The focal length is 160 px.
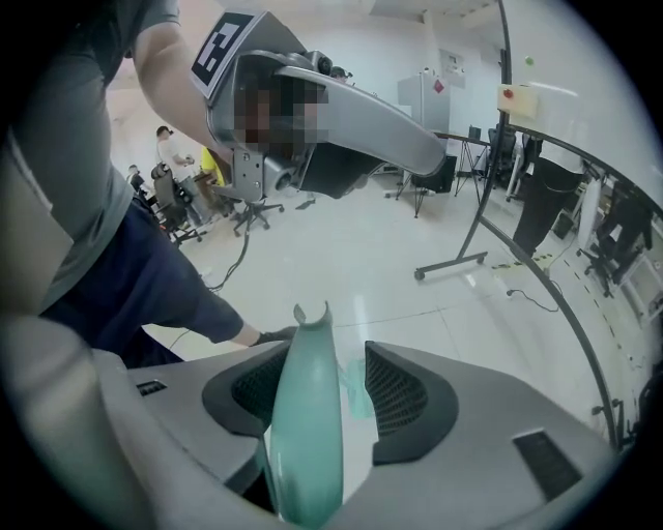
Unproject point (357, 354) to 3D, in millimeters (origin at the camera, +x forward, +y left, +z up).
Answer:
(676, -142, -427)

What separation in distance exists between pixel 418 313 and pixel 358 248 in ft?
2.08

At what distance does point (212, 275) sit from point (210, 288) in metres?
0.16

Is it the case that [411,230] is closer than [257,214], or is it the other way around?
[411,230]

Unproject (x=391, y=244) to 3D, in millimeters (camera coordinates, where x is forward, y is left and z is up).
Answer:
(1171, -494, 154)

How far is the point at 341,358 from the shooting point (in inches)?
26.62

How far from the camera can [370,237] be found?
1.28m

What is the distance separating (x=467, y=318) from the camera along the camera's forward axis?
0.66 m

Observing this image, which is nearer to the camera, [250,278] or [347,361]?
[347,361]

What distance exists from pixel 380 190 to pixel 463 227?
1.16 m

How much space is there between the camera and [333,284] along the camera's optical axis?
1.00 meters

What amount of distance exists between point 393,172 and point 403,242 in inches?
80.79

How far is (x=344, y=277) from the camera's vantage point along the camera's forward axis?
102.2 centimetres

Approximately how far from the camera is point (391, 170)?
2435 mm

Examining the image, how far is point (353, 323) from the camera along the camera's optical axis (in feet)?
2.60

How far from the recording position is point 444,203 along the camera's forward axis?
60.27 inches

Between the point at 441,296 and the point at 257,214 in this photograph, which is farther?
the point at 257,214
